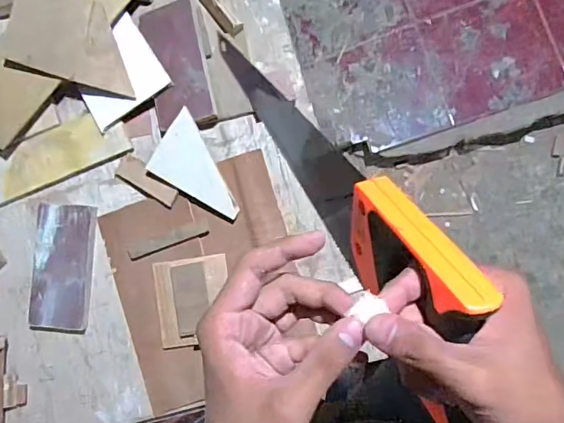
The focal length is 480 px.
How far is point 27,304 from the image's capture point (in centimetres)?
72.2

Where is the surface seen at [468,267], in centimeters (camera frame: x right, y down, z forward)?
(9.9, 3.0, 26.1)

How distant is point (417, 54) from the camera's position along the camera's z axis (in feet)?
4.416

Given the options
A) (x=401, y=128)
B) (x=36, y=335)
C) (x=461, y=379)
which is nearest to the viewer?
(x=461, y=379)

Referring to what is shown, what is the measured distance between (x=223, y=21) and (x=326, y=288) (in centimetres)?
59.1

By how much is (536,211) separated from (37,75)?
130.0cm

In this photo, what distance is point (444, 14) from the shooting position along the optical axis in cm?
135.3

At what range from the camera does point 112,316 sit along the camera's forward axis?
727 mm

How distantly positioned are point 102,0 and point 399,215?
649 millimetres

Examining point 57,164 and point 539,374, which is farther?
point 57,164

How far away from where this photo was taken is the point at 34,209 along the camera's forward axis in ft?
2.421

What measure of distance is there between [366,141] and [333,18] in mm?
362

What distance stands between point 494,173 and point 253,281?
4.212ft

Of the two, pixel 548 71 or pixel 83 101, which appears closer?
pixel 83 101

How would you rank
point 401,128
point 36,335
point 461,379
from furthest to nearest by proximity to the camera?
point 401,128 → point 36,335 → point 461,379

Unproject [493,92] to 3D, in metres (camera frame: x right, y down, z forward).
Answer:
(0.558, -0.315, 1.329)

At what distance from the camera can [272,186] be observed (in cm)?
72.8

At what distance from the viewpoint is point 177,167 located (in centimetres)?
72.2

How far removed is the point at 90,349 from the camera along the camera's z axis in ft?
2.382

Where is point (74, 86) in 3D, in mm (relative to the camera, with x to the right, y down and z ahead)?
(-329, -198, 735)

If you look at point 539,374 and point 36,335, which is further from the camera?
point 36,335

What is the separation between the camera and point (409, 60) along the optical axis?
134.4 cm

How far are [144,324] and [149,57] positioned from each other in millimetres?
416
